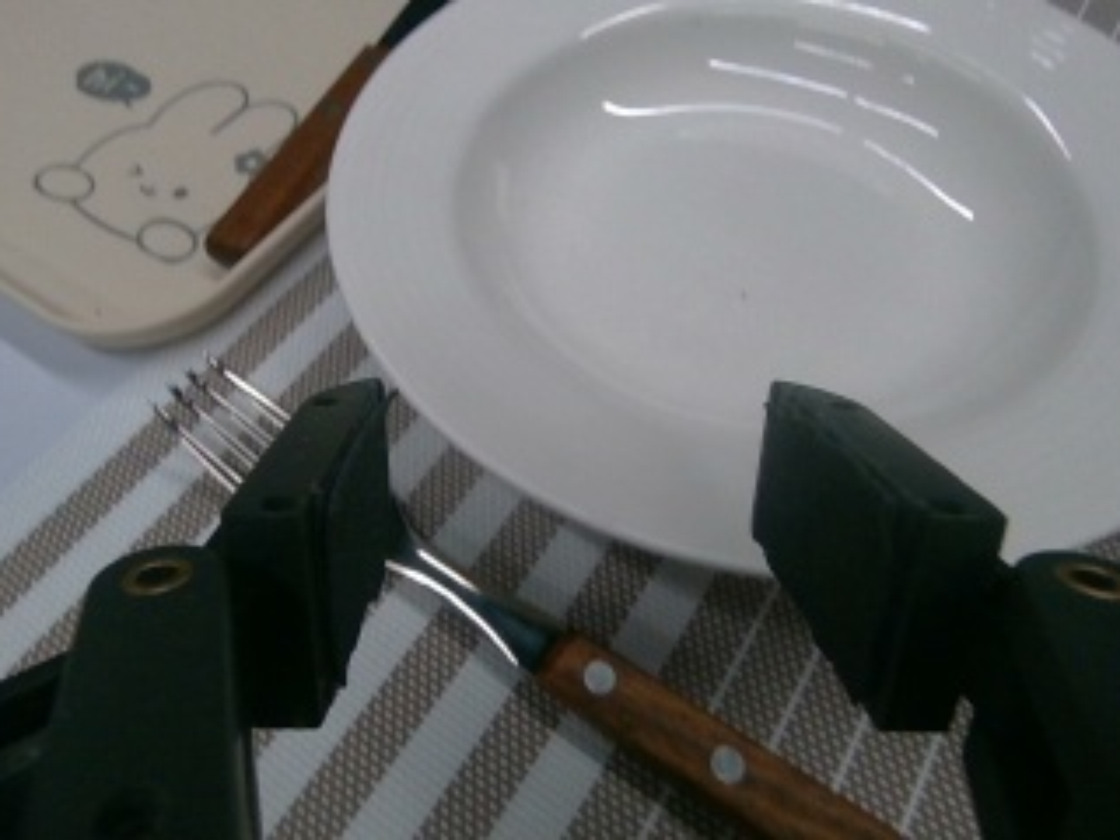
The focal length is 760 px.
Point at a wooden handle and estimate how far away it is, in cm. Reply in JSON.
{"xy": [764, 792], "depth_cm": 12.9}
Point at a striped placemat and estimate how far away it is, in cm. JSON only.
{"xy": [449, 754], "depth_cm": 14.8}
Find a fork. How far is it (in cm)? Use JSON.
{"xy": [222, 418], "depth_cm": 18.9}
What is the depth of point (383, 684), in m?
0.156
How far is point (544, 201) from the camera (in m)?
0.210
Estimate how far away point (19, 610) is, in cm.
16.5
